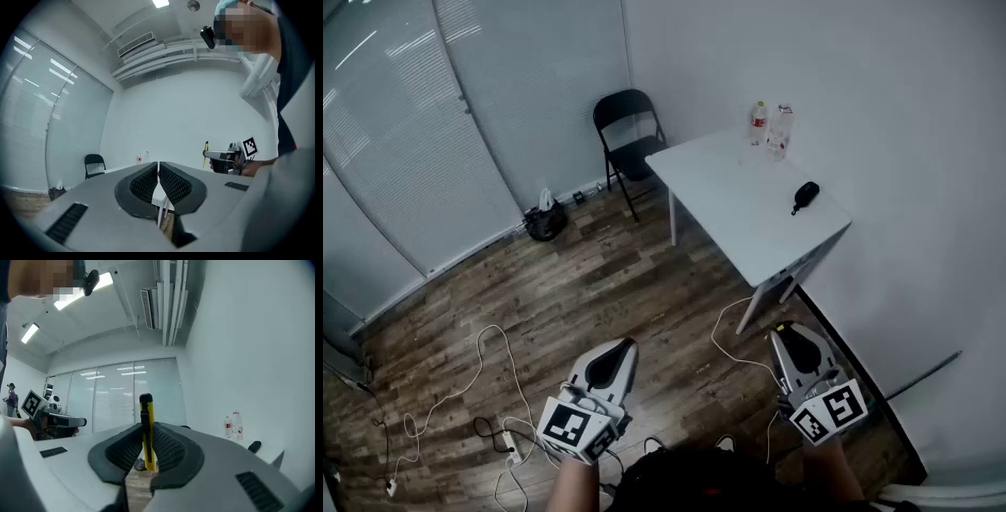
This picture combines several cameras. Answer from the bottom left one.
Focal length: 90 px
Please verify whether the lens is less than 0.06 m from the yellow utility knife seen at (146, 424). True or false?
False
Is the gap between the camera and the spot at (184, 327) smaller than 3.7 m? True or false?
True
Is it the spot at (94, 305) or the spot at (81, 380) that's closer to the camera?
spot at (94, 305)
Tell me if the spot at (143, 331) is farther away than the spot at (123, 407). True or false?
True
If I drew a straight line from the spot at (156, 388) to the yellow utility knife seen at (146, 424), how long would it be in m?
1.91
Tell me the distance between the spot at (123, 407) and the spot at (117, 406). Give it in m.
0.17
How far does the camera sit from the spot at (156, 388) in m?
2.02
